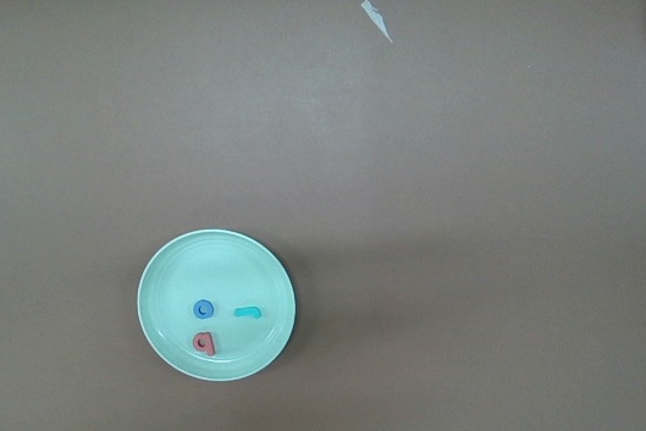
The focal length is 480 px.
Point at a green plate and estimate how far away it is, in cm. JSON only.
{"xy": [215, 293], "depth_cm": 60.9}
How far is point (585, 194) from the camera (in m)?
0.57
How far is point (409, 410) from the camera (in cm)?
64.3
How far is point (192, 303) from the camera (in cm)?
61.2
